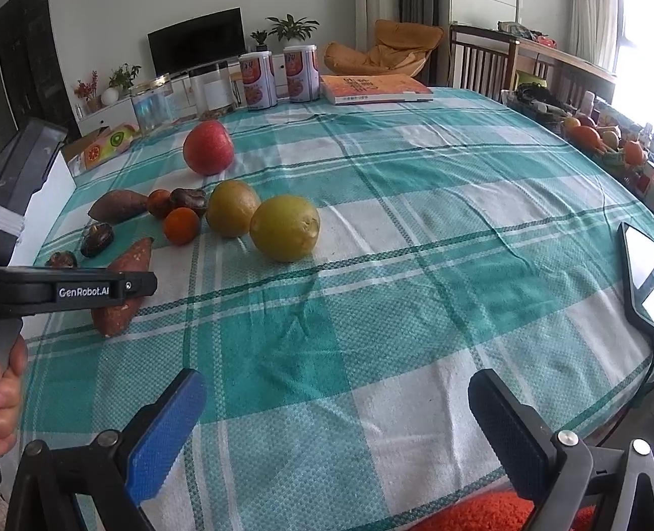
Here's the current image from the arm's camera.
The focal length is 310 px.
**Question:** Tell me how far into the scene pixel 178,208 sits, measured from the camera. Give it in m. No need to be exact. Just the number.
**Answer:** 0.26

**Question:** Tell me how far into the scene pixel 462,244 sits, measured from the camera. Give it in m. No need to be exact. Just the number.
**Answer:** 0.24

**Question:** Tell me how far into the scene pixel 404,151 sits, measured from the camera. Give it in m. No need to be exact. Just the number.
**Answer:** 0.37

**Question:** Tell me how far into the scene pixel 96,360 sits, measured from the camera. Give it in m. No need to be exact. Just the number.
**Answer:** 0.18

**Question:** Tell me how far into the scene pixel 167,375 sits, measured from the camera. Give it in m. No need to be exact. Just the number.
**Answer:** 0.17

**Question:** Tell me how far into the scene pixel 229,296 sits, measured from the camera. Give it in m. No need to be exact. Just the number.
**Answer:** 0.22

